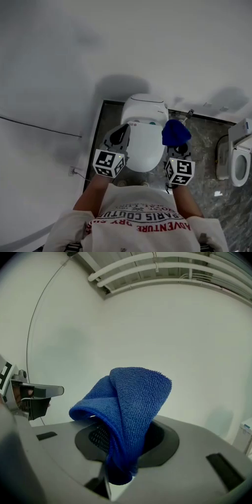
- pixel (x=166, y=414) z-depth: 24.9 inches.
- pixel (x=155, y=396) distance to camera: 2.6 inches.
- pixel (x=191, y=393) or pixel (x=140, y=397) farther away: Pixel (x=191, y=393).
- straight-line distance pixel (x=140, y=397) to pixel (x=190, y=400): 31.9 inches.
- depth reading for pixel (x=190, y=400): 22.1 inches.
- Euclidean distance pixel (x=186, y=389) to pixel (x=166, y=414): 12.0 inches.
